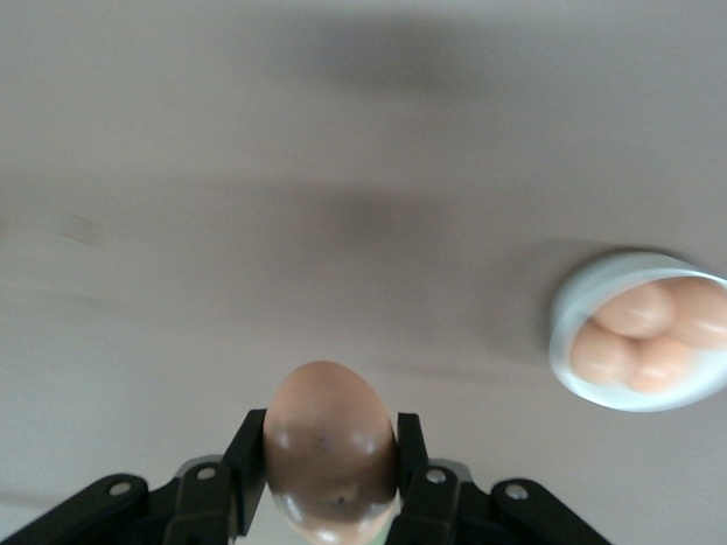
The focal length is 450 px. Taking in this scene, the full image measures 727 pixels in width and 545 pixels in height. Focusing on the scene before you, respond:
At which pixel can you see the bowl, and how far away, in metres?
[645, 329], 0.284 metres

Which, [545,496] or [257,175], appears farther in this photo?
[257,175]

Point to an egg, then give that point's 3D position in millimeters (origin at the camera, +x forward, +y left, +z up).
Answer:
(328, 449), at (126, 10, -50)

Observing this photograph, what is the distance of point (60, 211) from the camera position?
0.329 metres

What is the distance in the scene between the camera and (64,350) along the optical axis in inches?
15.89

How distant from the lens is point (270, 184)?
30.6 centimetres

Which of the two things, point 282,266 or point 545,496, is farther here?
point 282,266

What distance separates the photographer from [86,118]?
29.2 cm

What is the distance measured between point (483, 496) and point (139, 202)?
0.985 feet

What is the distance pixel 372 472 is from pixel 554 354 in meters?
0.224

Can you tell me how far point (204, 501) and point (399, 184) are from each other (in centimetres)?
23.2

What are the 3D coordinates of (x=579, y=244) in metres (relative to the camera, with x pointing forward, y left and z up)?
(0.311, -0.150, 0.019)

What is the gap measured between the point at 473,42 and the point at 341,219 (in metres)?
0.137

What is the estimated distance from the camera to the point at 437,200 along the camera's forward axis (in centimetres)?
30.3

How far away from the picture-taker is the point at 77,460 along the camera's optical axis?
1.610ft

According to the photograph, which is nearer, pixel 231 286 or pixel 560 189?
pixel 560 189

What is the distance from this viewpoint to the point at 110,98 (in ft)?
0.932

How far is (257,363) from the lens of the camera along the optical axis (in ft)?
1.293

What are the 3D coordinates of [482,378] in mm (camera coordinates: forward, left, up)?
(383, -101, -90)
